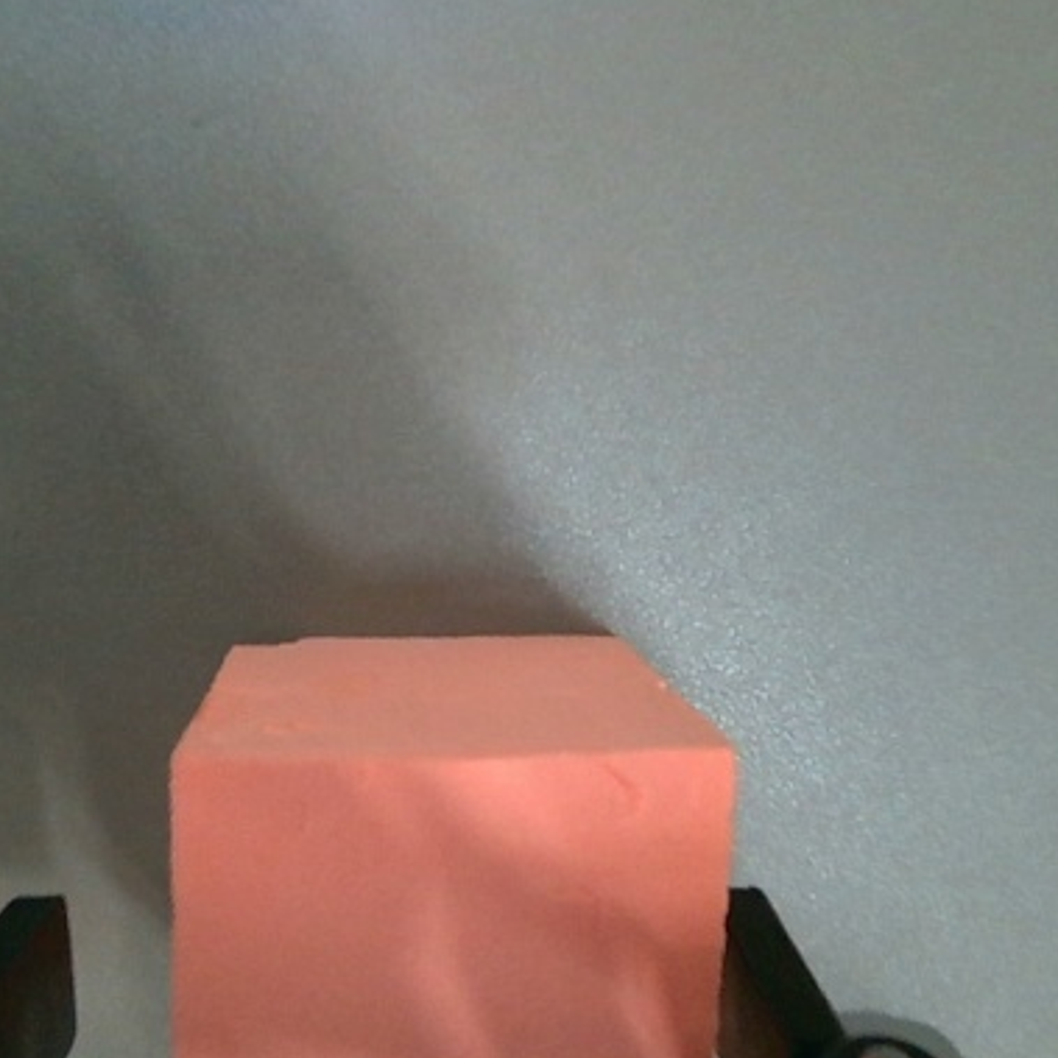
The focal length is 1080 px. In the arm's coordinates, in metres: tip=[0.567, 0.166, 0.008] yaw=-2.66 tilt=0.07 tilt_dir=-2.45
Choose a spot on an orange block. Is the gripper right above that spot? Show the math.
Orange block: pixel (453, 844)
Going straight down, the gripper lands at: (393, 905)
Error right in the image: about 0.006 m
Error up in the image: about 0.029 m
Image right, in the arm's axes = (cos(yaw), sin(yaw)) = (cos(-2.66), sin(-2.66)) = (-0.886, -0.463)
Image up, in the arm's axes = (-sin(yaw), cos(yaw)) = (0.463, -0.886)
Move = error right * image right + error up * image up = 0.006 * (-0.886, -0.463) + 0.029 * (0.463, -0.886) = (0.008, -0.028) m
Goal = tip + move = (0.567, 0.166) + (0.008, -0.028) = (0.575, 0.138) m
Distance to move = sqrt(0.008^2 + (-0.028)^2) = 0.029 m
Lined up (within 0.02 m)? 0.029 >= 0.02, so no
